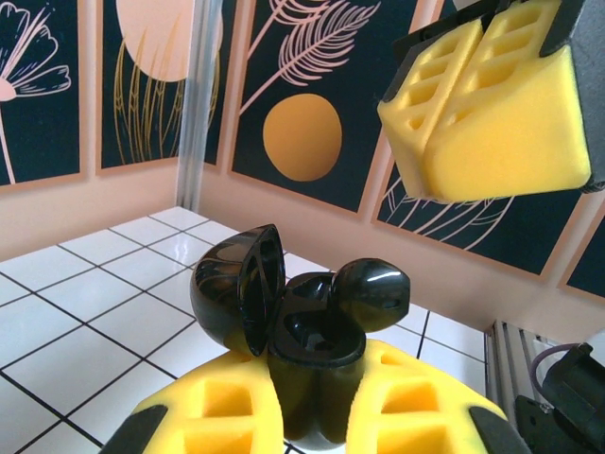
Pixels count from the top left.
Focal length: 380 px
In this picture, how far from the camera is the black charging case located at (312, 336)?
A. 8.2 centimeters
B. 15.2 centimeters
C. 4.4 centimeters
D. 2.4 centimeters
A
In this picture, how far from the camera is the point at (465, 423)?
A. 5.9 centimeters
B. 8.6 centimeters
A
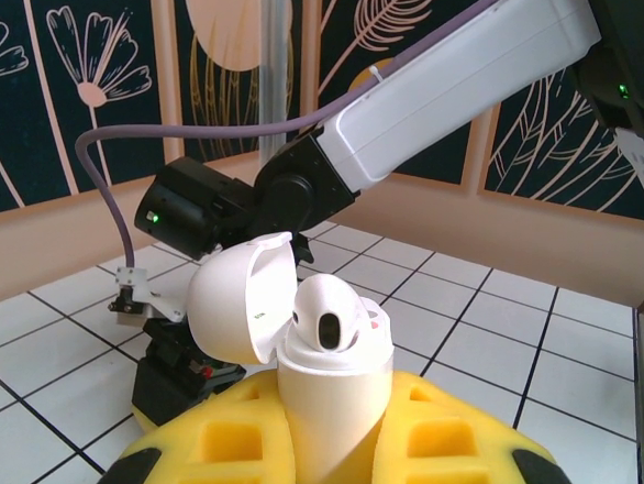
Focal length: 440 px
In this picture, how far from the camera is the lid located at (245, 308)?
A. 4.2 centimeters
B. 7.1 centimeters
B
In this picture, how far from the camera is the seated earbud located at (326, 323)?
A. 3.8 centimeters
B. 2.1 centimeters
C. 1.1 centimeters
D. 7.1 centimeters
D
